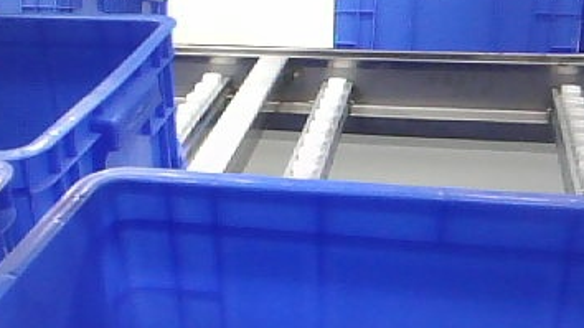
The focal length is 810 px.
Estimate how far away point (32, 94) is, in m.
0.857
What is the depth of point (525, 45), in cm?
146.0
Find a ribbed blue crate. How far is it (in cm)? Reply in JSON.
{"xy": [393, 7], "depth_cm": 149.1}
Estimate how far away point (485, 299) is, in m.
0.480
